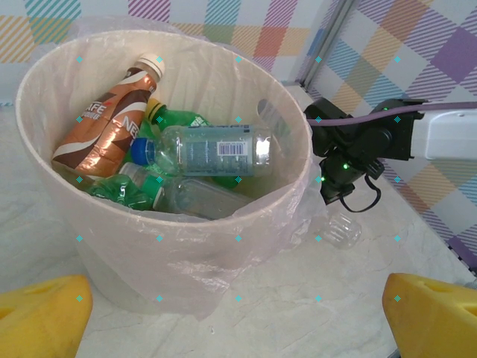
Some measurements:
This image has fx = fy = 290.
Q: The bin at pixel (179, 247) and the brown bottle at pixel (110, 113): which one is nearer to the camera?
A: bin
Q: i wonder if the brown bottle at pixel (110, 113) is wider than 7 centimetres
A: nope
